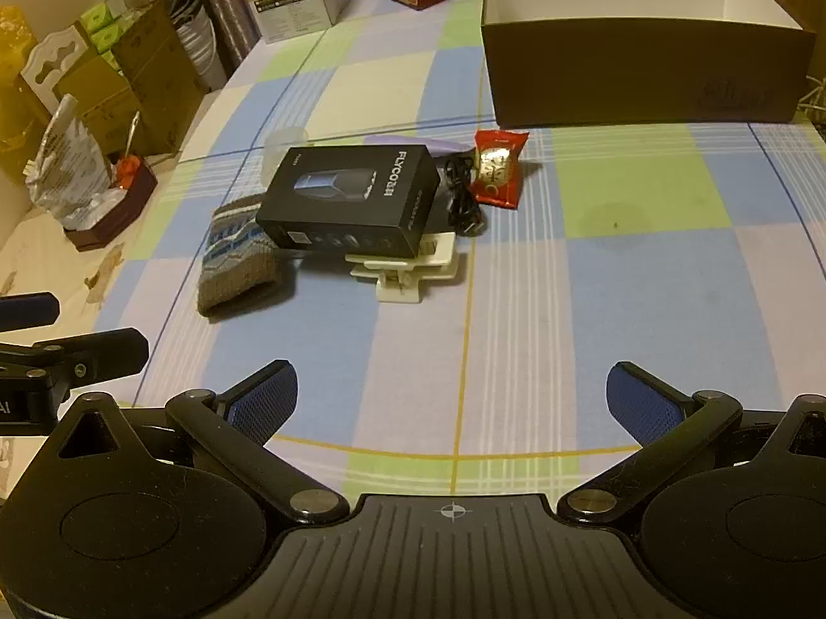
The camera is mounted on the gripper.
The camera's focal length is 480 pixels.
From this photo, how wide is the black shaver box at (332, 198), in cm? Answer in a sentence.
The width across the black shaver box at (332, 198) works out to 8.6 cm.
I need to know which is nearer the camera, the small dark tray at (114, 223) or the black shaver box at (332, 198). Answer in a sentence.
Between the small dark tray at (114, 223) and the black shaver box at (332, 198), the one closer to the camera is the black shaver box.
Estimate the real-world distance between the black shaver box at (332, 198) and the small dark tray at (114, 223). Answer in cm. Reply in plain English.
Straight-line distance, the black shaver box at (332, 198) to the small dark tray at (114, 223): 97.3 cm.
